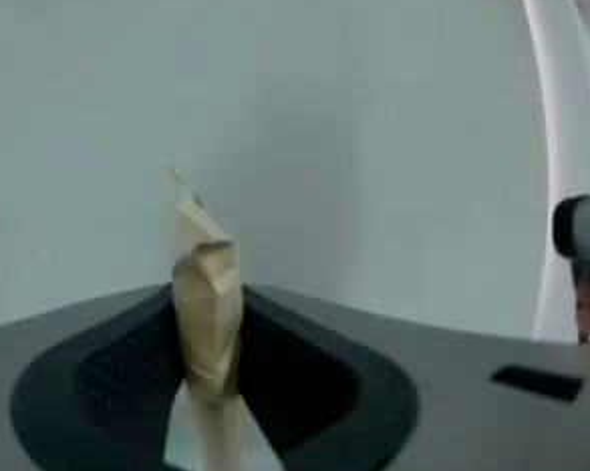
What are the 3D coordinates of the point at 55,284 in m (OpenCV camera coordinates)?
(-0.260, 0.074, 0.285)

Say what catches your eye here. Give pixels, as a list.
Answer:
- tan toiletry packet (206, 270)

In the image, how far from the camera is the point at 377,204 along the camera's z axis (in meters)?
0.504

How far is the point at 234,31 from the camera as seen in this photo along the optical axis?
34.8cm

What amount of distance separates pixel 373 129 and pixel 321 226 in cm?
18.4

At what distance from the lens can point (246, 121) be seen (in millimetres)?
373

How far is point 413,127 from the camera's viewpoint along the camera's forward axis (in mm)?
540

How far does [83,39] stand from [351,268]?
19.52 inches

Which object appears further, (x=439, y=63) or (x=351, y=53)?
(x=439, y=63)

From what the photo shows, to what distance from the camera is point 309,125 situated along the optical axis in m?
0.423

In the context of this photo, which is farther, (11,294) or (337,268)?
(337,268)

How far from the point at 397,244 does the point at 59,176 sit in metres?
0.514

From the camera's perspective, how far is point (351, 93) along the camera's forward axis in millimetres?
458

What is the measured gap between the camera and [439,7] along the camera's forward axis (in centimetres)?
59.2

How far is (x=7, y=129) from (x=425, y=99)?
688mm

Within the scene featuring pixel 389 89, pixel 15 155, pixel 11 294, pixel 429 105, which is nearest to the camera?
pixel 15 155

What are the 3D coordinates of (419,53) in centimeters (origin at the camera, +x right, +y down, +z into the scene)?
(27.4, -34.5, 54.7)

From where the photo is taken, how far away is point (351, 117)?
46.2 centimetres
